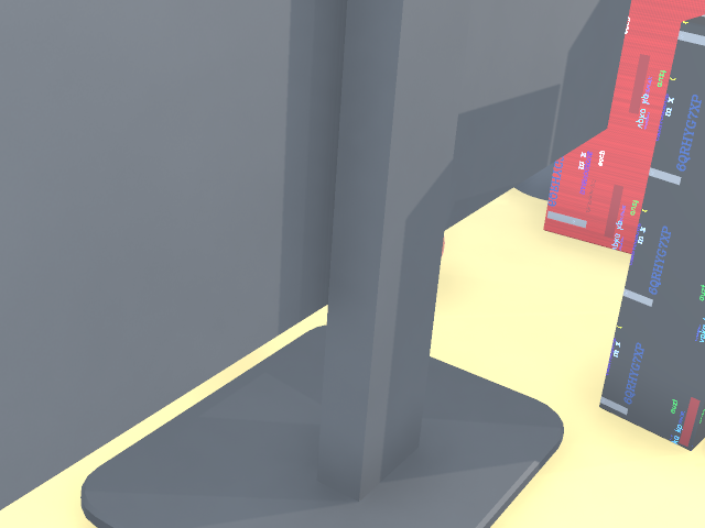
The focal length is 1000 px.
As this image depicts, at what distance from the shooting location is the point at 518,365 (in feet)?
2.02

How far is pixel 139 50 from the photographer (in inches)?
11.99

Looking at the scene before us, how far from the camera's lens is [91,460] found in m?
0.51

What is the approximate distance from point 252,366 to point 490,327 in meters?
0.17

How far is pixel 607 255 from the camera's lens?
0.77 m

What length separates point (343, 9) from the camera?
0.39 metres

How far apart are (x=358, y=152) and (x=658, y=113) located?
38.6 centimetres

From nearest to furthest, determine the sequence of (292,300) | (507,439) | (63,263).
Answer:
(63,263) → (292,300) → (507,439)

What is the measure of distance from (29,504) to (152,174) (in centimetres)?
22.5

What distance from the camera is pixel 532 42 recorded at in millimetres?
547

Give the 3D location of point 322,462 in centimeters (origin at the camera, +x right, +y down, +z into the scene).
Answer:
(-1.5, 9.6, 48.3)

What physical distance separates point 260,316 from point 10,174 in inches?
5.79

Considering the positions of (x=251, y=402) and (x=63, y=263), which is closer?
(x=63, y=263)

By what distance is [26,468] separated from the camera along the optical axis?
0.32 m

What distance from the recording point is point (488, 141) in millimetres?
539

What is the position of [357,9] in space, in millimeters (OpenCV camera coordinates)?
(2, -97, 384)

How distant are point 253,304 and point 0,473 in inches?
4.82

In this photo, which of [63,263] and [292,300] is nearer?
[63,263]

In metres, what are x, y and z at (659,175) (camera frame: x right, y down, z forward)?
(0.156, -0.045, 0.511)

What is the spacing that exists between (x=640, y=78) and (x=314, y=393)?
13.58 inches

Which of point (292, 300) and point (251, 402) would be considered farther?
point (251, 402)

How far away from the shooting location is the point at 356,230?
42.2 cm

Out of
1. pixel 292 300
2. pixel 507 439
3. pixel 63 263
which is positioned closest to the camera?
pixel 63 263
